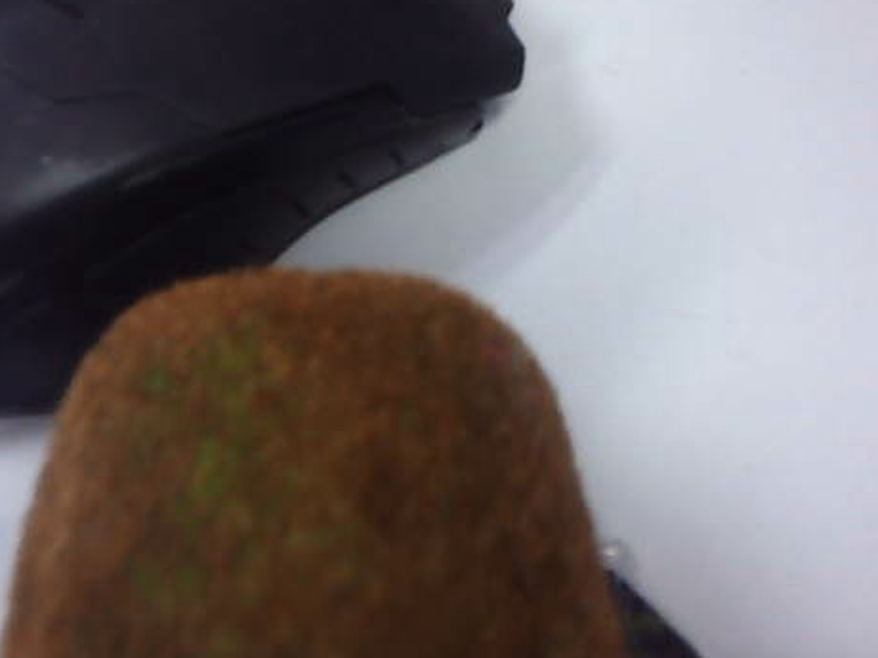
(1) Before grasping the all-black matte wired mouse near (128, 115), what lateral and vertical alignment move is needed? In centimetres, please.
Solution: left by 1.8 cm; up by 3.8 cm
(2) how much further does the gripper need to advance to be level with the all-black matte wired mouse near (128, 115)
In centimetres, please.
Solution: about 3.9 cm
